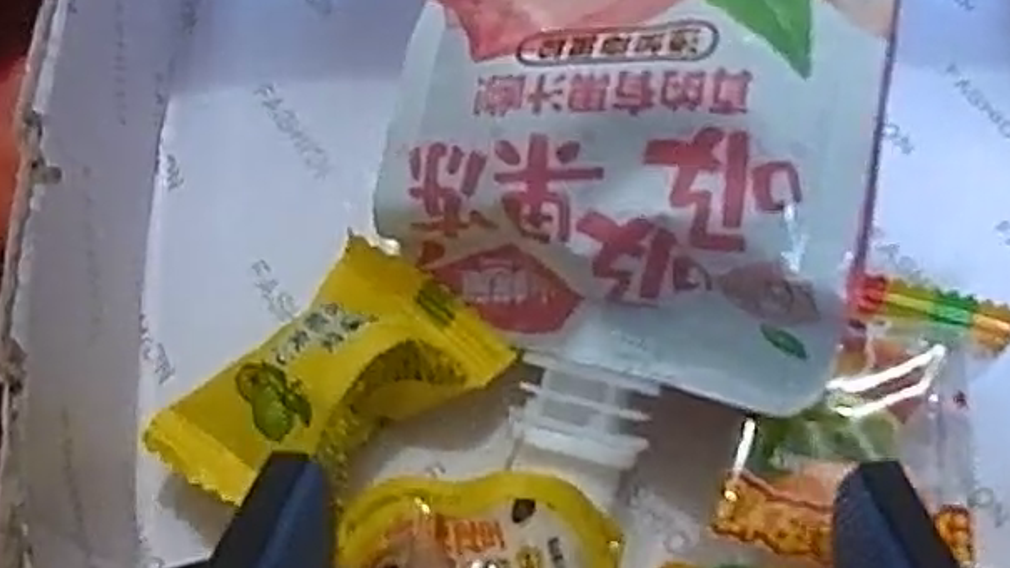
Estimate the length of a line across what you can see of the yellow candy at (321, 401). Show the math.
True size ~ 4.5 cm
Endpoints: (212, 500), (446, 290)
Size in the image = sqrt((446 - 212)**2 + (500 - 290)**2) = 314 px
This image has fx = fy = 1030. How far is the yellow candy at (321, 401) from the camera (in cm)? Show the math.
Depth = focal length * true size / size in the image = 1030 * 4.5 / 314 = 14.8 cm
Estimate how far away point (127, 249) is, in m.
0.149
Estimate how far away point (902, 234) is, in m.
0.176
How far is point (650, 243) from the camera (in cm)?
13.2
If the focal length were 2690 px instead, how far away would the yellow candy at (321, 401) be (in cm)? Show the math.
Depth = focal length * true size / size in the image = 2690 * 4.5 / 314 = 38.6 cm
